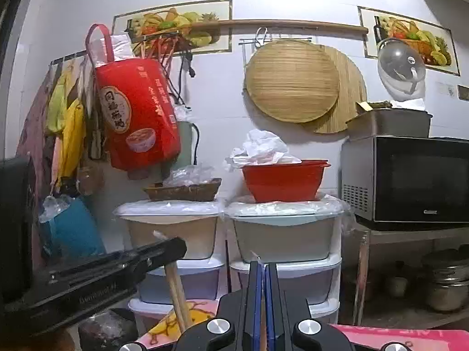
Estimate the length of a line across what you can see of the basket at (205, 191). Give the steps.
Physical span: about 22.6 cm
Edge pixels: (148, 197), (218, 189)
Span in the image = sqrt((218 - 148)^2 + (197 - 189)^2) = 70 px
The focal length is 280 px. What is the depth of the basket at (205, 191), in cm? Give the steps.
Depth = focal length * physical span / span in the image = 280 * 22.6 / 70 = 90.4 cm
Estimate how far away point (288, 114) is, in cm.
105.6
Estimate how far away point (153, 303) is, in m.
0.862
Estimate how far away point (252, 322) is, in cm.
8.2
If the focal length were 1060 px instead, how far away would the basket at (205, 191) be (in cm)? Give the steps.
Depth = focal length * physical span / span in the image = 1060 * 22.6 / 70 = 342.2 cm
